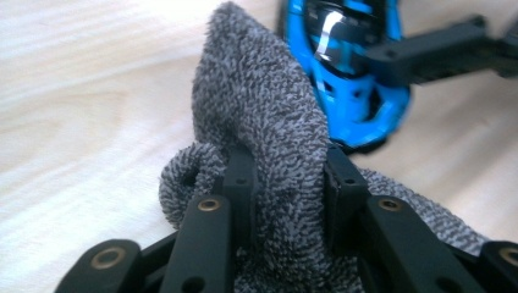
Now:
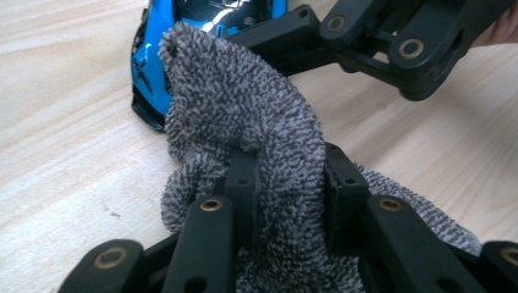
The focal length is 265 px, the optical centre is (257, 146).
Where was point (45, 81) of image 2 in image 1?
[182, 89]
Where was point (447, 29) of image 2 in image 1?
out of view
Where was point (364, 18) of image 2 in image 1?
moved
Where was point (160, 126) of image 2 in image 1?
hidden
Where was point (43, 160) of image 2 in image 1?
hidden
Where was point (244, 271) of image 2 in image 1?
moved
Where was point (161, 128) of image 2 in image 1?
hidden
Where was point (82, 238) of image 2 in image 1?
hidden
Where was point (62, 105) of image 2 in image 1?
hidden
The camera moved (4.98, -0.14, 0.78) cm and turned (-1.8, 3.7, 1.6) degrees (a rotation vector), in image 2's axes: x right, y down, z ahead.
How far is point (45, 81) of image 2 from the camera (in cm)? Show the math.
Same point in image 1: (182, 89)
Lens distortion: small
Corrected for the turn = (182, 89) rotated by (1.8, -3.7, -1.6) degrees = (161, 81)
Disparity in x = 161 − 45 = 116 px
Pixels from centre = 161 − 257 = -96 px
Depth = (focal length × move right − pixels from centre × move ahead) / disparity = (265 × 4.98 − (-96) × 0.78) / 116 = (1319.7 − (-74.88)) / 116 = 1394.58 / 116 = 12.0 cm
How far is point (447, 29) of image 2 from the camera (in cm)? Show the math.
Same point in image 1: out of view, so can't triangulate
Depth ≈ 6.4 cm
